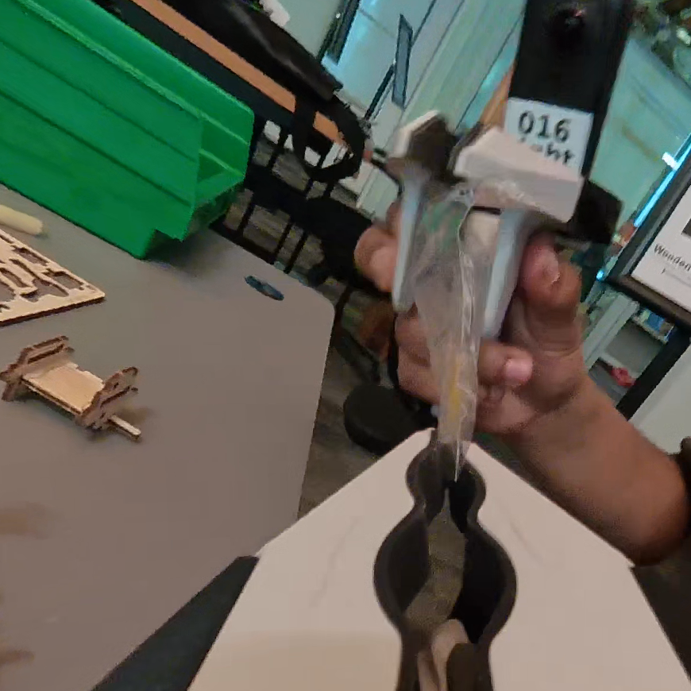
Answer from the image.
> Depth to pixel (659, 516), please. Give it in m.
Depth: 0.380 metres.
> Which one is farther, camera-wise: pixel (437, 599) or pixel (208, 22)?
The more distant is pixel (208, 22).
> Where along the depth axis is pixel (0, 457), counting from the camera (m)?
0.249 metres.
